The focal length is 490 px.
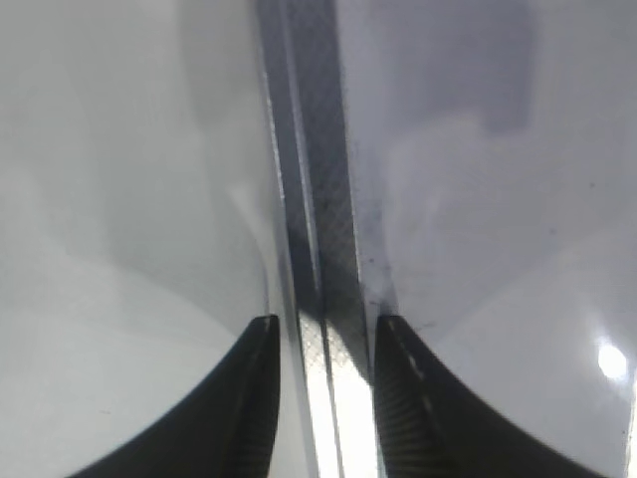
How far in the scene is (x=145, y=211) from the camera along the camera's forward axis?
0.12 metres

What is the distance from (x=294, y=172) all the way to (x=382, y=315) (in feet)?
0.13

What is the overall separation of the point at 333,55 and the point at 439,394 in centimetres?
7.1

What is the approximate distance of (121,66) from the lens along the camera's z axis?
0.352ft

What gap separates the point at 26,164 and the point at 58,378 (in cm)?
5.5

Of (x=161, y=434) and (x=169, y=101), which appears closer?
(x=161, y=434)

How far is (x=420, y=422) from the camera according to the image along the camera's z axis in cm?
7.6

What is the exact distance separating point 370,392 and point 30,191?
96mm

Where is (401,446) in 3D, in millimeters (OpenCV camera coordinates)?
(15, 41, 90)

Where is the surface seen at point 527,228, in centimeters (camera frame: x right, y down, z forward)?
(5.3, 0.1, 12.5)

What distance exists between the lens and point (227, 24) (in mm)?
108

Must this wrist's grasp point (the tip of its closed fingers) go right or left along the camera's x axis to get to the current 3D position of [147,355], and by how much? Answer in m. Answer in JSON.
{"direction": "left", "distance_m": 0.046}

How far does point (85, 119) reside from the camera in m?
0.11

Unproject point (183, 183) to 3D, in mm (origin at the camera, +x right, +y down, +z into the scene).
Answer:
(-32, -9, 116)

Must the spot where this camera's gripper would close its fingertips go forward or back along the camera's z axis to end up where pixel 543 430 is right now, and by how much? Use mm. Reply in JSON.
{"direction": "forward", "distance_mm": 26}

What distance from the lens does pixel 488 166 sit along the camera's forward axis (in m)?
0.12

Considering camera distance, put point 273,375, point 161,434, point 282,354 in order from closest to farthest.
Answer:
point 161,434 → point 273,375 → point 282,354

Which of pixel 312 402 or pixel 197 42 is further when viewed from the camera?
pixel 312 402

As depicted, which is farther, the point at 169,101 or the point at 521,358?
the point at 521,358

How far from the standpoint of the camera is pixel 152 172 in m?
0.12

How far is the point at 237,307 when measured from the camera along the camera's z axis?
0.13 m

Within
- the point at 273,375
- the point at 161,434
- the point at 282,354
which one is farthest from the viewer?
the point at 282,354

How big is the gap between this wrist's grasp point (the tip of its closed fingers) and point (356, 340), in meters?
0.009

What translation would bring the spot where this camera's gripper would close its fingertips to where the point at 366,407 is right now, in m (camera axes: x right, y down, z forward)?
(0.011, 0.018, 0.011)

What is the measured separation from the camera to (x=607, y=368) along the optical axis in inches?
5.61

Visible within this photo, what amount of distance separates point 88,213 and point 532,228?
0.11 meters

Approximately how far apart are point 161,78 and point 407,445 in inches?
3.53
